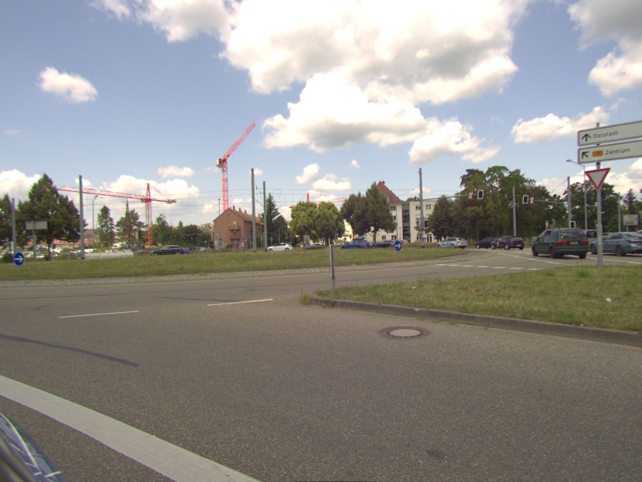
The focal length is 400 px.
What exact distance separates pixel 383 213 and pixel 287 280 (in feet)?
198

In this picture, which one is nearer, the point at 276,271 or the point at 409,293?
the point at 409,293

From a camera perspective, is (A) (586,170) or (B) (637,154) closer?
(B) (637,154)

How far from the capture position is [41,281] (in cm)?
1663

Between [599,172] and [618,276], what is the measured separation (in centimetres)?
524

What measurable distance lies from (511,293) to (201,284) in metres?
9.87

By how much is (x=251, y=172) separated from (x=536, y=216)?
58563mm

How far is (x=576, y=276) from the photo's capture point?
33.8 feet

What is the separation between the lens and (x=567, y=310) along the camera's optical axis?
5.75m

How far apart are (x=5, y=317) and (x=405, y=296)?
8318 millimetres

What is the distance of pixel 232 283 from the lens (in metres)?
13.6

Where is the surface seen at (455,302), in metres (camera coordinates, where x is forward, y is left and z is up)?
(7.03, -2.40, -1.06)

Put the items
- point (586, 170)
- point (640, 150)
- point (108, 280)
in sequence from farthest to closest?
1. point (108, 280)
2. point (586, 170)
3. point (640, 150)

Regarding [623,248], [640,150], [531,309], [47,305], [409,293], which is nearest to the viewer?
[531,309]

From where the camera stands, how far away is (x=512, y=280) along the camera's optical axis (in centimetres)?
974

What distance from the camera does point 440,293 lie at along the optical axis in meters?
7.74

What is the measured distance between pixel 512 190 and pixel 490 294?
63909mm

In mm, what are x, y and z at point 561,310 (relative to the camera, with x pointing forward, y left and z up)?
(5673, -3499, -984)

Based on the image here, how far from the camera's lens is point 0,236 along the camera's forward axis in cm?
7582

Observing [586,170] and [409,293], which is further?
[586,170]

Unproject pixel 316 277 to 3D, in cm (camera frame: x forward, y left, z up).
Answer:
(1463, 14, -131)

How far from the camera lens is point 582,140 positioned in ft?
45.6

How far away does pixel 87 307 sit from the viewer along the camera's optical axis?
31.4ft
